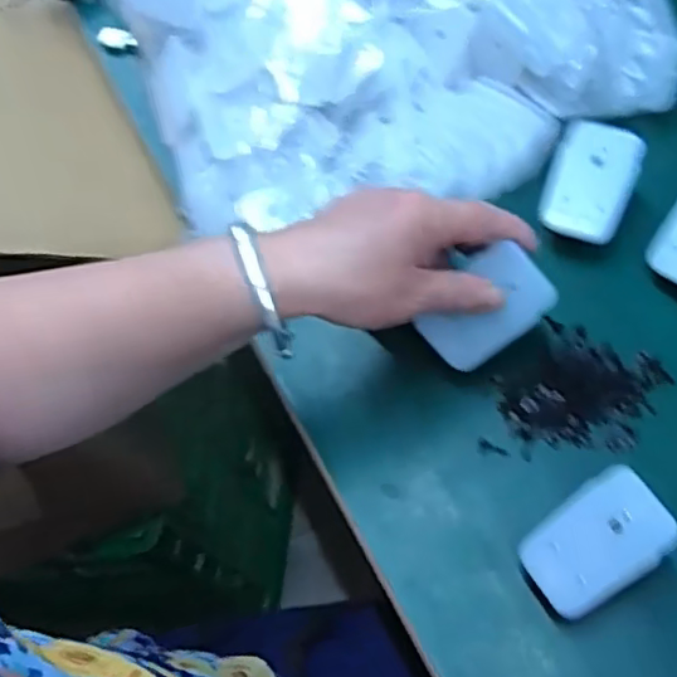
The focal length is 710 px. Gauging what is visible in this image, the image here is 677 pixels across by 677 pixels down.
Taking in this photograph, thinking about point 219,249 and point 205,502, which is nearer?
point 219,249

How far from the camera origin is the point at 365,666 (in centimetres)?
46.3

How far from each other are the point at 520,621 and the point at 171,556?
1.867ft

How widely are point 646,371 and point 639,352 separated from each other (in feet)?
0.04

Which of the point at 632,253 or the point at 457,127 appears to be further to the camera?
the point at 457,127

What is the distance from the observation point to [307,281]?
32.8 centimetres

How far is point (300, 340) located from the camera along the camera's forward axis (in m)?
0.43

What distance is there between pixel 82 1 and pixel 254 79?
262mm

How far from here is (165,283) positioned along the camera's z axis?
337mm

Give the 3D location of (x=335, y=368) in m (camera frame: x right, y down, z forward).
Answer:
(-0.001, 0.019, 0.430)

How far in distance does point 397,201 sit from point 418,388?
0.12m

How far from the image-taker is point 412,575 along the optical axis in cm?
35.1

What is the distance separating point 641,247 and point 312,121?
8.47 inches

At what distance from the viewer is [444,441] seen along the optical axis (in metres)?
0.40

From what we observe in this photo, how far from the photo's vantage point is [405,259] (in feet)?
1.10

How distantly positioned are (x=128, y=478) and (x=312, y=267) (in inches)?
20.23

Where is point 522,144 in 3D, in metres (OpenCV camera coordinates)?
(0.120, -0.124, 0.466)

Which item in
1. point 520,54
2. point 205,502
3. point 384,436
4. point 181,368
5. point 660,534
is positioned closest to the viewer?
point 660,534

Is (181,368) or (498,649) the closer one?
(498,649)

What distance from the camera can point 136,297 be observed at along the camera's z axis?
1.116ft

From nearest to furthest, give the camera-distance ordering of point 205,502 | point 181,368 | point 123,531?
1. point 181,368
2. point 123,531
3. point 205,502

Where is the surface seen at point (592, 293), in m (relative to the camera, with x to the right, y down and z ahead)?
(0.156, -0.028, 0.426)

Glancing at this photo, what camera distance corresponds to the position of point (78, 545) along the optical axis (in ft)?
2.38
